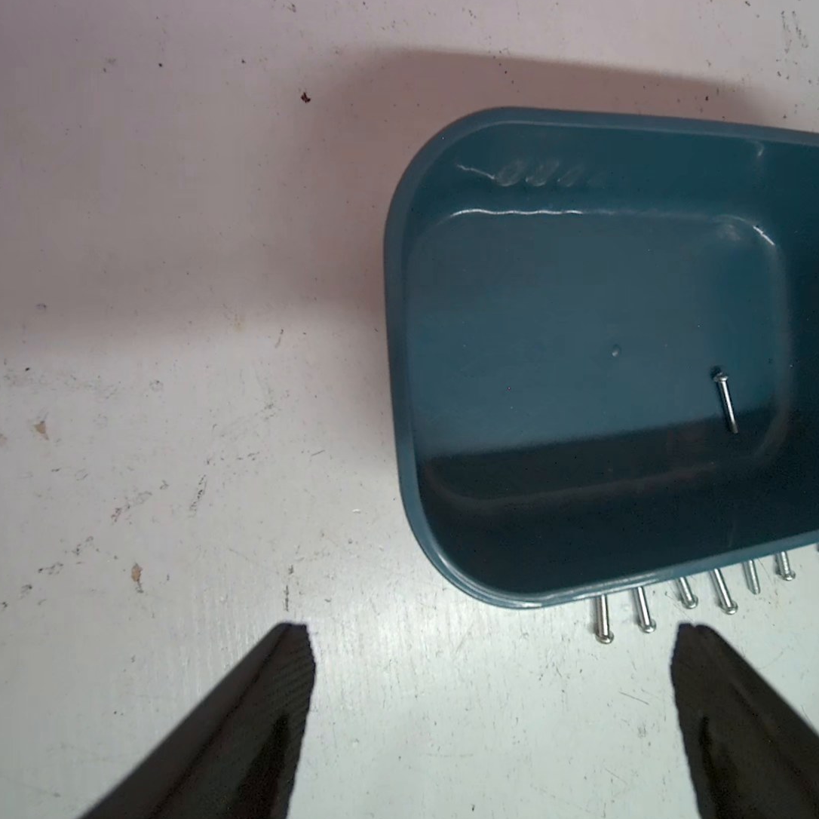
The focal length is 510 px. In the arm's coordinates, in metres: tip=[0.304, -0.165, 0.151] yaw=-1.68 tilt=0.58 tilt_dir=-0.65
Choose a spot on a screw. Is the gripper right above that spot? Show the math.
Screw: at (725, 596)
Going straight down, the gripper lands at: (415, 540)
Offset right in the image ≈ 0.183 m
Offset up in the image ≈ -0.063 m
Image right, in the arm's axes = (cos(yaw), sin(yaw)) = (cos(-1.68), sin(-1.68)) = (-0.109, -0.994)
Image up, in the arm's axes = (-sin(yaw), cos(yaw)) = (0.994, -0.109)
Move = offset right × image right + offset up × image up = 0.183 × (-0.109, -0.994) + (-0.063) × (0.994, -0.109) = (-0.083, -0.175) m
Goal = tip + move = (0.304, -0.165) + (-0.083, -0.175) = (0.221, -0.340) m
Distance to move = √((-0.083)² + (-0.175)²) = 0.194 m
Lined up (within 0.02 m)? 0.194 ≥ 0.02, so no
